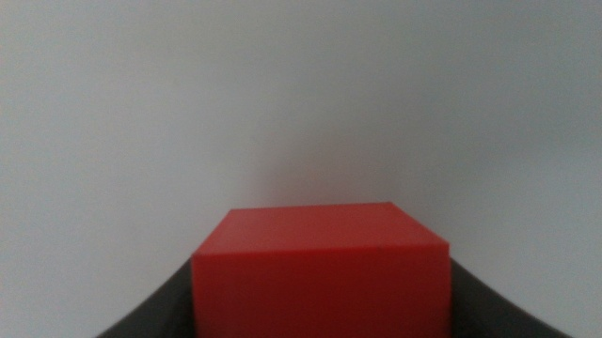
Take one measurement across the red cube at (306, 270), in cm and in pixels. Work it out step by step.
Real span ≈ 5.6 cm
Endpoints: (192, 270), (450, 270)
Span in the image = 450 − 192 = 258 px
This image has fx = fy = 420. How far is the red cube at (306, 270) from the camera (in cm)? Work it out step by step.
Depth = focal length × real span ÷ span in the image = 420 × 5.6 ÷ 258 = 9.1 cm
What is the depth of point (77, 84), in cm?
14.5
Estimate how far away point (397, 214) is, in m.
0.133
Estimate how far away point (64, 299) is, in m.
0.152
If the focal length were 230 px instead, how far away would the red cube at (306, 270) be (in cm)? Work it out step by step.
Depth = focal length × real span ÷ span in the image = 230 × 5.6 ÷ 258 = 5.0 cm
